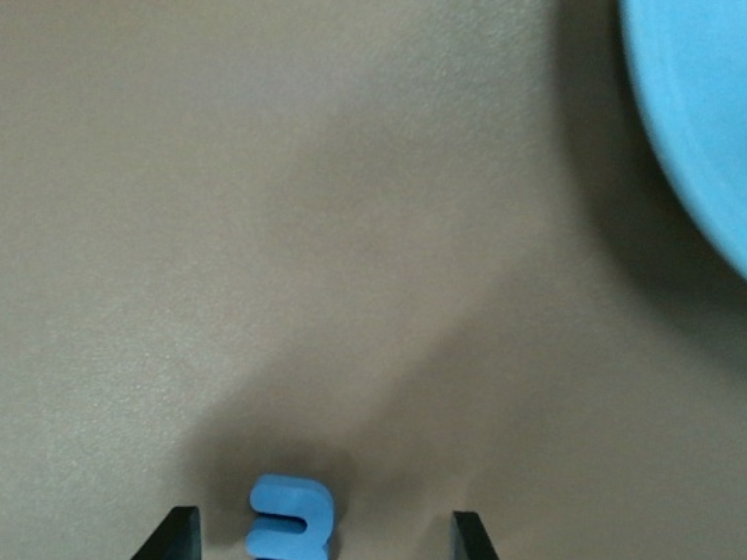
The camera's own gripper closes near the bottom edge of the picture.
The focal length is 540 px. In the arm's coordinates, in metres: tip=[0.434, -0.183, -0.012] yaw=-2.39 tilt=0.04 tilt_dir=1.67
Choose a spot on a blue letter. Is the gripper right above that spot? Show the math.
Blue letter: at (288, 542)
Where the gripper would land: (325, 545)
Error right in the picture ~ -0.010 m
Error up in the picture ~ 0.007 m
Picture right, in the arm's axes = (cos(yaw), sin(yaw)) = (cos(-2.39), sin(-2.39)) = (-0.731, -0.683)
Picture up, in the arm's axes = (-sin(yaw), cos(yaw)) = (0.683, -0.731)
Move = error right * picture right + error up * picture up = -0.010 * (-0.731, -0.683) + 0.007 * (0.683, -0.731) = (0.012, 0.002) m
New position = tip + move = (0.434, -0.183) + (0.012, 0.002) = (0.446, -0.181) m
Length of the move = sqrt(0.012**2 + 0.002**2) = 0.012 m
Lined up (within 0.02 m)? 0.012 < 0.02, so yes
